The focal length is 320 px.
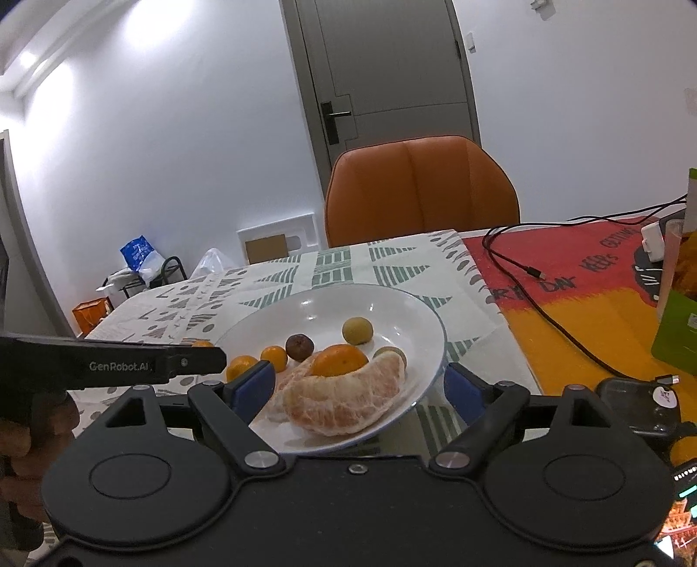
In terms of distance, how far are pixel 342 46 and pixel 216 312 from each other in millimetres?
1577

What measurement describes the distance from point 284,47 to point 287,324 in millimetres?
1667

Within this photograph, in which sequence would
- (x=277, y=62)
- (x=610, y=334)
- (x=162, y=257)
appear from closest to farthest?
1. (x=610, y=334)
2. (x=277, y=62)
3. (x=162, y=257)

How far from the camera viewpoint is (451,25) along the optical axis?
4.117ft

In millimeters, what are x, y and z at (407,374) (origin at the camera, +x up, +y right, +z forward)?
(-63, 37, 233)

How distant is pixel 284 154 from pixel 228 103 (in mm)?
449

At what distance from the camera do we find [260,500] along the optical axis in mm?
45

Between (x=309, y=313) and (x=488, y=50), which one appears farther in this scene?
(x=488, y=50)

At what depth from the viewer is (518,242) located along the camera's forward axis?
45.9cm

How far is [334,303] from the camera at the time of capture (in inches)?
13.03

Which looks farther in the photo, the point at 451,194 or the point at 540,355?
the point at 451,194

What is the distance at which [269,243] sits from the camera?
69.30 inches

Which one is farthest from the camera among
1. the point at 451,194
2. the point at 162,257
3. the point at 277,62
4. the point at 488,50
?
the point at 162,257

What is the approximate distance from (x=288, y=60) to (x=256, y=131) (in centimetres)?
42.4

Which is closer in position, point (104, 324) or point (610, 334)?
point (610, 334)

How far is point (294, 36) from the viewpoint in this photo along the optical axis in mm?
1301

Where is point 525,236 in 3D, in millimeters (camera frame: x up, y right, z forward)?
(83, 270, 475)

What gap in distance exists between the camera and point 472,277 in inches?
13.41

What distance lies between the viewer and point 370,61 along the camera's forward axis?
137.2 centimetres

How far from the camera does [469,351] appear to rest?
259mm

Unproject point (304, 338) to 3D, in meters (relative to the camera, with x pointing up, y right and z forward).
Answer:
(-0.046, -0.049, 0.290)

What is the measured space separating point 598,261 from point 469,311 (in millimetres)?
237

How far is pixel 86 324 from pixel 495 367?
2823 mm
